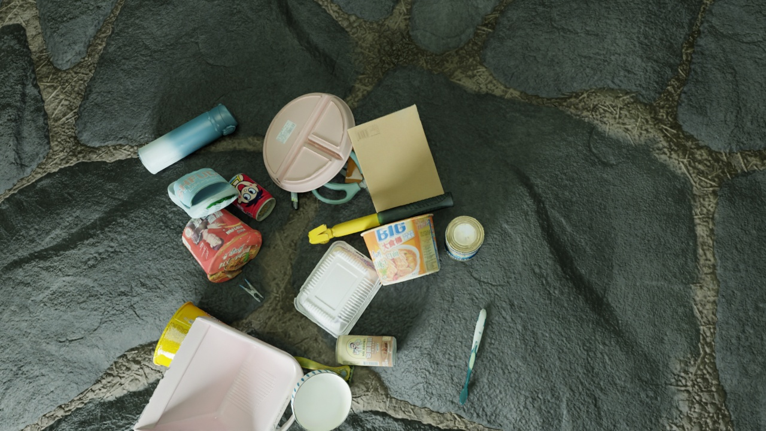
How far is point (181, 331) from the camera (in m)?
1.039
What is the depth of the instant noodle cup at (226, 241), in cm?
113.1
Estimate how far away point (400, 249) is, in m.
1.030
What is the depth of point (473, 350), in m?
1.084
